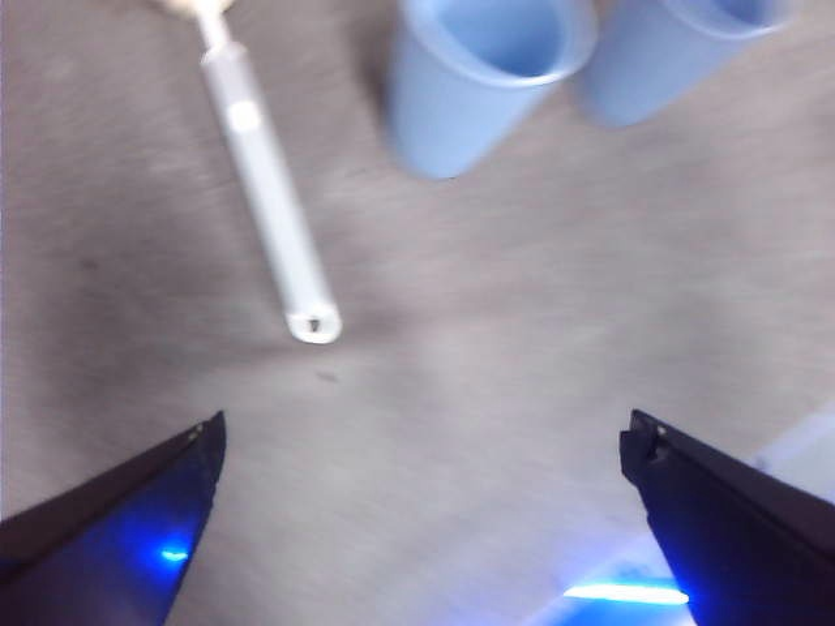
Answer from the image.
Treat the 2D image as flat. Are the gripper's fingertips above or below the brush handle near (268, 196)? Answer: The gripper's fingertips appear below the brush handle near (268, 196) in the 2D image.
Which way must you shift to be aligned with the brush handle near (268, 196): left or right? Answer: Going by the photo, left.
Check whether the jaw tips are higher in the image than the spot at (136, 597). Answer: Yes.
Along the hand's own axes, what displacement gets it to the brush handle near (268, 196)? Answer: Move the gripper 0.083 m left, 0.021 m up and 0.196 m forward.
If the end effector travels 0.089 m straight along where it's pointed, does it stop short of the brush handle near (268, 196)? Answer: Yes.
